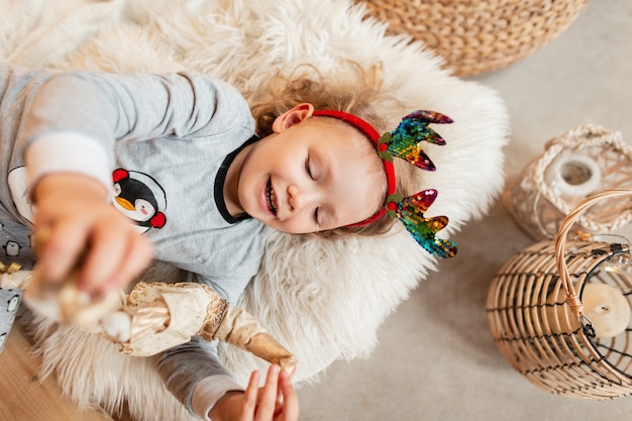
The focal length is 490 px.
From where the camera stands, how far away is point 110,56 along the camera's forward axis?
1.00 m

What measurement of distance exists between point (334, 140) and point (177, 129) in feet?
0.84

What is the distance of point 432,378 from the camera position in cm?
121

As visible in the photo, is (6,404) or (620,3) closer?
(6,404)

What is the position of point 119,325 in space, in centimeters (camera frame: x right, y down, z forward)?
(-21, 12, 52)

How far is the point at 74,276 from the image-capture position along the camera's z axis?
374mm

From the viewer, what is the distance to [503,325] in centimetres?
109

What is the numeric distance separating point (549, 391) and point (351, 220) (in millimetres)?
611

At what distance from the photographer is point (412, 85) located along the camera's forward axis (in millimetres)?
1014

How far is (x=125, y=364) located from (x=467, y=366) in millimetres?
797

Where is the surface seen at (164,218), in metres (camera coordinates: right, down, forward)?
(-0.27, 0.01, 0.88)

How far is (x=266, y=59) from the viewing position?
102cm

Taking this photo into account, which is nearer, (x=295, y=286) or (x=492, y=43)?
(x=295, y=286)

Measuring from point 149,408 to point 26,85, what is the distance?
62cm

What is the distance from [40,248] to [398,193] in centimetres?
64

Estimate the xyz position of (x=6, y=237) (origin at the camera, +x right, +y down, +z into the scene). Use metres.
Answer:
(-0.57, 0.05, 0.91)

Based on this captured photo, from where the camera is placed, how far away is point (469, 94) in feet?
3.41

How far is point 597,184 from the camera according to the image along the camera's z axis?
3.74 feet

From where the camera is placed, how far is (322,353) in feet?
3.24

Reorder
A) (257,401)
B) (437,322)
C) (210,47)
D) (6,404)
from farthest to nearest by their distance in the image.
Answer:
1. (437,322)
2. (210,47)
3. (6,404)
4. (257,401)

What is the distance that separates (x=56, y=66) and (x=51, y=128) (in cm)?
66

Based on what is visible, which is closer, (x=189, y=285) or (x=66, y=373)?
(x=189, y=285)

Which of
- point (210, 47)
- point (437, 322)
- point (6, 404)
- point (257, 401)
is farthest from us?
point (437, 322)
